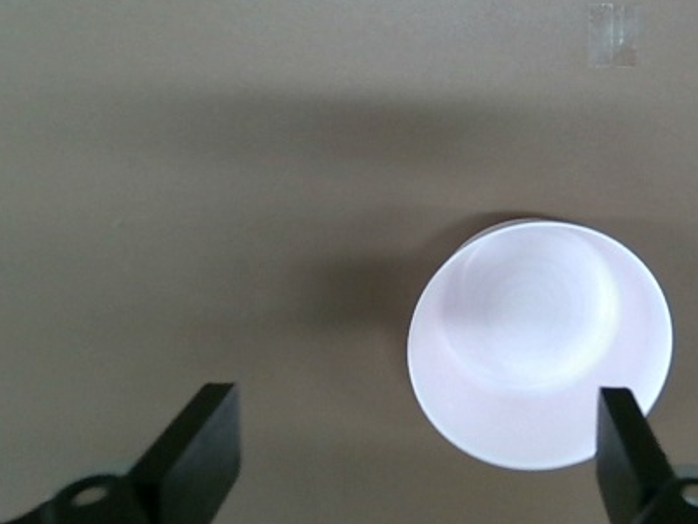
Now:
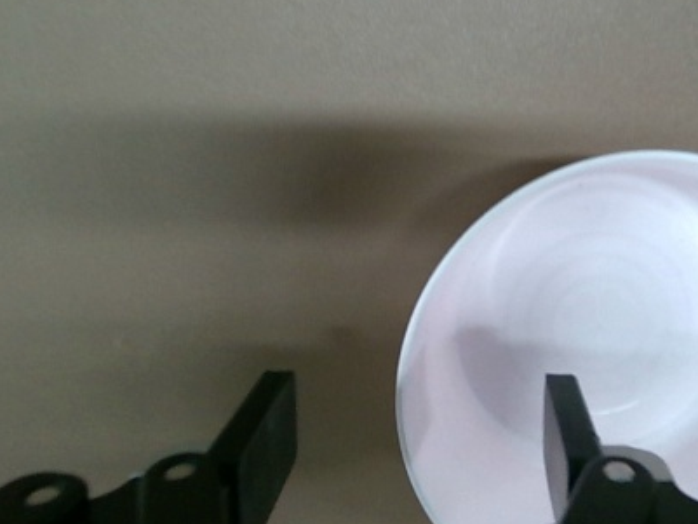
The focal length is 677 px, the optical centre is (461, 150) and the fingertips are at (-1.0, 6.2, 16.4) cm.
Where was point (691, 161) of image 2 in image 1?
[588, 232]
